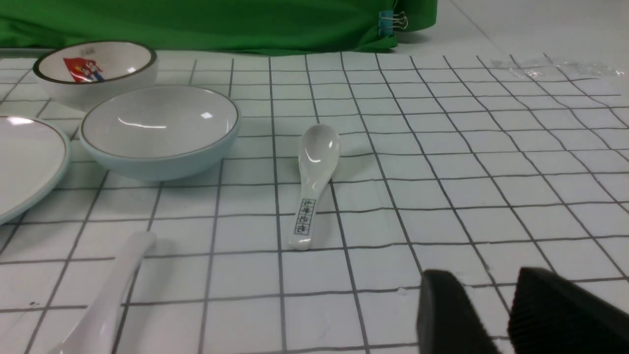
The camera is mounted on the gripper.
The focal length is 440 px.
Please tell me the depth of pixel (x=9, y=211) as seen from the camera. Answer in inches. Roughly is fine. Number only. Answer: 12
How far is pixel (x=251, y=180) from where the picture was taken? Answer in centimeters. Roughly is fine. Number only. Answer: 39
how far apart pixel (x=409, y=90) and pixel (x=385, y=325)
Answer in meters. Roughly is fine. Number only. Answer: 0.35
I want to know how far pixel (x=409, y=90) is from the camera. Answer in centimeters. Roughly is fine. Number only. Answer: 55
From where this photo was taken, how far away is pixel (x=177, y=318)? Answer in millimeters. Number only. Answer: 272
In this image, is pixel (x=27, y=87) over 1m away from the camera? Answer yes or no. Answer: No
